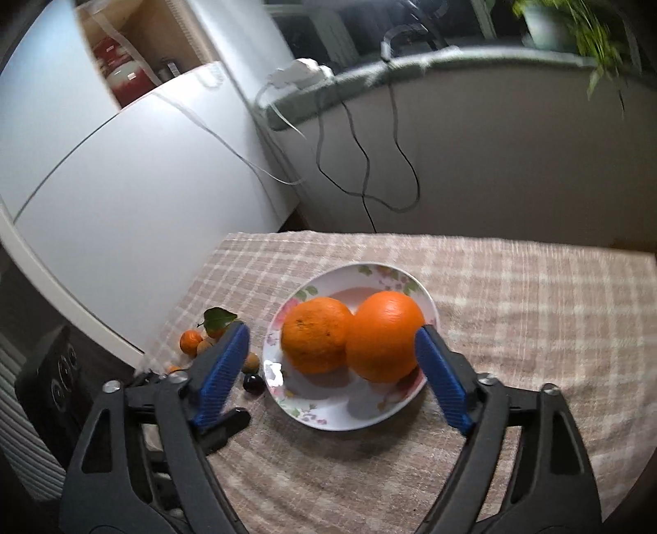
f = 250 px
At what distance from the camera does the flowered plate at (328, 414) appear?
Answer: Roughly 18.8 centimetres.
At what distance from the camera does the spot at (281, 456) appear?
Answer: Roughly 18.7 centimetres.
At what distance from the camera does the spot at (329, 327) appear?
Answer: Roughly 20.8 centimetres.
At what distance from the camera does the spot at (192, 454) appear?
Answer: Roughly 4.1 centimetres.
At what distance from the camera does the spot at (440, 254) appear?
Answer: Roughly 28.7 centimetres.
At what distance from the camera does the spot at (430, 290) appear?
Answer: Roughly 26.0 centimetres.
